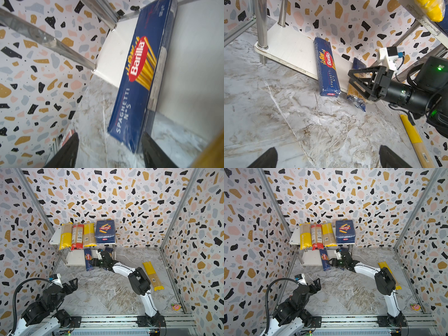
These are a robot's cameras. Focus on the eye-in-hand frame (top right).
(1) From the camera, how far is the ankara bag located at [358, 101]?
a) 239 cm b) 39 cm c) 130 cm d) 71 cm
Solution: b
(2) Operator check: the ankara bag located at [358, 101] left or right of TCP?
a) left b) right
Solution: b
